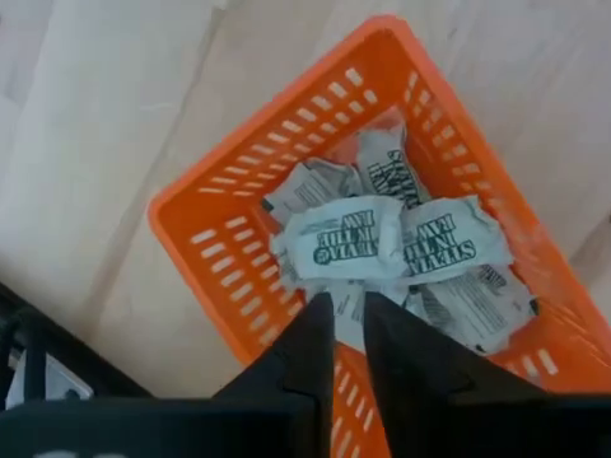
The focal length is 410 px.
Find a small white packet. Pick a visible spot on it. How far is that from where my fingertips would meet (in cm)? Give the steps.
Where the fingertips would meet: at (344, 305), depth ~ 11.0 cm
Small white packet: at (453, 239), depth ~ 15.7 cm
Ahead = object depth - fingertip depth = 15.7 - 11.0 = 4.7 cm
Right of the fingertips ~ 4.6 cm
Down from the fingertips ~ -1.7 cm
Distance = sqrt(ahead**2 + right**2 + down**2) = sqrt(4.7**2 + 4.6**2 + (-1.7)**2) = 6.8 cm
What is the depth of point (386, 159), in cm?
17.3
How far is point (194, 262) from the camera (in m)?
0.161
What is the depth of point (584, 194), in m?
0.167
